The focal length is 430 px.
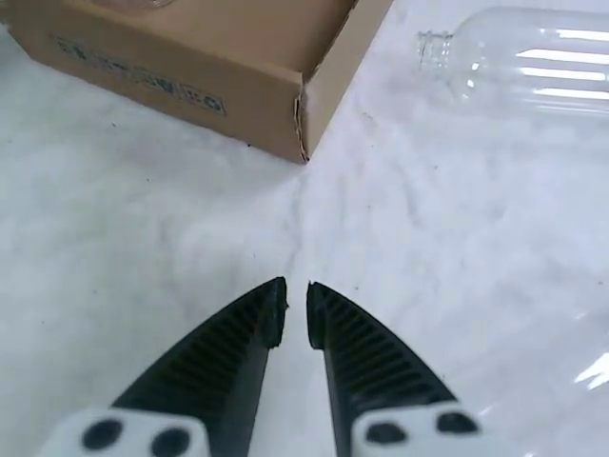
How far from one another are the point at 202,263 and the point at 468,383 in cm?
11.5

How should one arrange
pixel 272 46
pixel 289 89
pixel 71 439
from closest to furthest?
pixel 71 439
pixel 289 89
pixel 272 46

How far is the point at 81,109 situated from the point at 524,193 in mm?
211

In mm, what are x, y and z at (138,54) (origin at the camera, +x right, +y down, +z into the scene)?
(-71, -71, 175)

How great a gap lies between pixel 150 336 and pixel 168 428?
0.104 m

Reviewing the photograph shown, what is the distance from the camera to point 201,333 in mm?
106

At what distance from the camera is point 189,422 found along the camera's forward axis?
7.5cm

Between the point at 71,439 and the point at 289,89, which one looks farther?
the point at 289,89

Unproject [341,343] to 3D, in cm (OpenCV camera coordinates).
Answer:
(0.7, 2.9, 10.8)

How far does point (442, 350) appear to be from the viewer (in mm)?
166

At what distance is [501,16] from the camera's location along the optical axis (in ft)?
0.767

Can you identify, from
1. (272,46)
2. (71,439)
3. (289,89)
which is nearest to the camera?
(71,439)

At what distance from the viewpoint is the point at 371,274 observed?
0.583 feet

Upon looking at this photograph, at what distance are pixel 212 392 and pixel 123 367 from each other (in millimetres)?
96

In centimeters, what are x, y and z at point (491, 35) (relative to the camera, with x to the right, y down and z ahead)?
(9.5, -10.3, 22.9)

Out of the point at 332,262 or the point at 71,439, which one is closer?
the point at 71,439

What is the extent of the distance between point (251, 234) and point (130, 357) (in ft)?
0.219

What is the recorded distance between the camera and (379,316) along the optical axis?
0.171 metres

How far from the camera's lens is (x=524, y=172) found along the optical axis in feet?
0.651

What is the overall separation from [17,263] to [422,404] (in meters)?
0.173

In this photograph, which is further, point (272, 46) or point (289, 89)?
point (272, 46)

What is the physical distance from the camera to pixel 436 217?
0.616ft

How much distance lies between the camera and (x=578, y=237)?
0.186 meters
